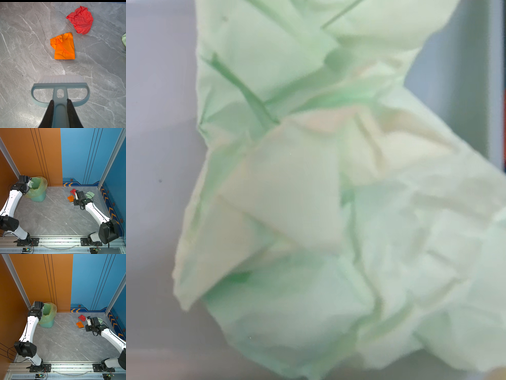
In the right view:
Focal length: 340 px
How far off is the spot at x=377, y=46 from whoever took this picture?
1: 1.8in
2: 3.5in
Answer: 2
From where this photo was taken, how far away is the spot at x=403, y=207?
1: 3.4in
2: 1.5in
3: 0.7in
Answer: 1
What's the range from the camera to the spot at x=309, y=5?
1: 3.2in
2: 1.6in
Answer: 1
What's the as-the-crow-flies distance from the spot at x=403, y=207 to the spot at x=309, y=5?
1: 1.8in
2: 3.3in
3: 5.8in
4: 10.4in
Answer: 1
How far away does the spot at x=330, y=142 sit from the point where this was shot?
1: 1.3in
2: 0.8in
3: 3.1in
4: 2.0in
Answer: 3
